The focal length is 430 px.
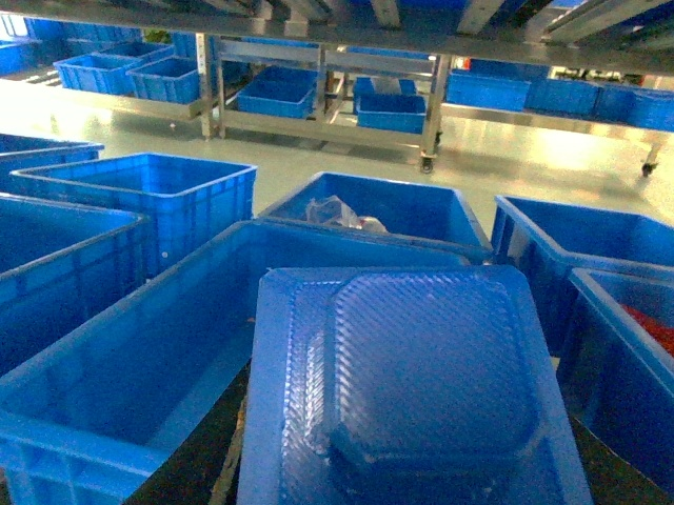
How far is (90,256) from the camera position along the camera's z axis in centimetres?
48.8

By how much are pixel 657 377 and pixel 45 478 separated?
440 millimetres

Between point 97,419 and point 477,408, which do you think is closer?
point 477,408

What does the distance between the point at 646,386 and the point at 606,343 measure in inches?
3.30

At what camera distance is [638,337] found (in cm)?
39.4

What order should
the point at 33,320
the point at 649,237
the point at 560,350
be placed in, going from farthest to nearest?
the point at 649,237
the point at 560,350
the point at 33,320

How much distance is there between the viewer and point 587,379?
490 mm

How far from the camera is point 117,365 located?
0.34 metres

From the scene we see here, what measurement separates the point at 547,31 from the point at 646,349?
2.032 ft

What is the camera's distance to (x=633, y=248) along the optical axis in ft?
3.17

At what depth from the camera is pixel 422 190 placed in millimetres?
1009

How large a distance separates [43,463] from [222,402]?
235 mm

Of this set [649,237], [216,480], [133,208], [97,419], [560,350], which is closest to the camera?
[216,480]

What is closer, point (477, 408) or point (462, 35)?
point (477, 408)

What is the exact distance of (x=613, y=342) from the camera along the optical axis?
442mm

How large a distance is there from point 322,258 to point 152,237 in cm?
31.6

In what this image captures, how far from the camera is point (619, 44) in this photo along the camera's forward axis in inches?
30.13

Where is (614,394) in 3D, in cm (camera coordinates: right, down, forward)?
(27.1, 13.3, 42.7)

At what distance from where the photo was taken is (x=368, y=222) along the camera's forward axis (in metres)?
0.92

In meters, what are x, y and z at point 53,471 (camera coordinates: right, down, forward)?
(-0.158, 0.114, 0.230)

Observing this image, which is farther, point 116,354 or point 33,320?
point 33,320

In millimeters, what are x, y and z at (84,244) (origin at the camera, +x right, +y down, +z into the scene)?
(-295, -21, 479)

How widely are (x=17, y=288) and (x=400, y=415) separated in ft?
1.52
